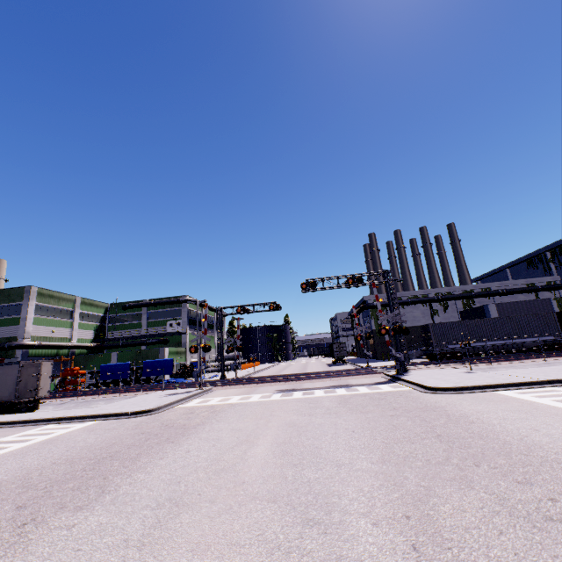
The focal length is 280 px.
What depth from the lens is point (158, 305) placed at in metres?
53.3

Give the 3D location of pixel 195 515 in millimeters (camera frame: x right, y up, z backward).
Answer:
(-1525, -4183, -5004)

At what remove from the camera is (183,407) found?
17.1 metres

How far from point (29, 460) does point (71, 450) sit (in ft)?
3.70

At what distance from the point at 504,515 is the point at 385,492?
1772 millimetres

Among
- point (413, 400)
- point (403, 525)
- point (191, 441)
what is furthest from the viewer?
point (413, 400)

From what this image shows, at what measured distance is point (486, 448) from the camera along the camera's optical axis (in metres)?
6.85

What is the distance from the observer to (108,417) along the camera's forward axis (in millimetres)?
15602

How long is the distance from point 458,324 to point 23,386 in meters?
38.7

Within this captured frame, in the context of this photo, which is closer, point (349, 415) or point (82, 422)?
point (349, 415)

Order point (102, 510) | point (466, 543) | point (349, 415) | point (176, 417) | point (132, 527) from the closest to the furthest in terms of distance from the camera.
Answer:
point (466, 543), point (132, 527), point (102, 510), point (349, 415), point (176, 417)

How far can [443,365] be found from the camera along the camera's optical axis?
25.4 meters

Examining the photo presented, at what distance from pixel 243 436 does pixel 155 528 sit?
17.0 ft

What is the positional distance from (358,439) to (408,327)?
141ft

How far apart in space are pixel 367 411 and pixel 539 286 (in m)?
49.8

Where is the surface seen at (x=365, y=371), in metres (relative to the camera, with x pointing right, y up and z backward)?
(8.15, -8.74, -27.02)

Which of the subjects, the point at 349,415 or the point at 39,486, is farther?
the point at 349,415

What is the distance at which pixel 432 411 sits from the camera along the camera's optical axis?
35.6ft

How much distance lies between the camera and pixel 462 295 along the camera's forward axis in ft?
149

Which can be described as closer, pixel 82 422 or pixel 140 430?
pixel 140 430

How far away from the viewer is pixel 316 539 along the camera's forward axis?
4090 mm

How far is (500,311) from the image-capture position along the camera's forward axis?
38094 millimetres

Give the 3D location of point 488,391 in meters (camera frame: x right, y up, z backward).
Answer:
(10.07, -5.34, -13.62)
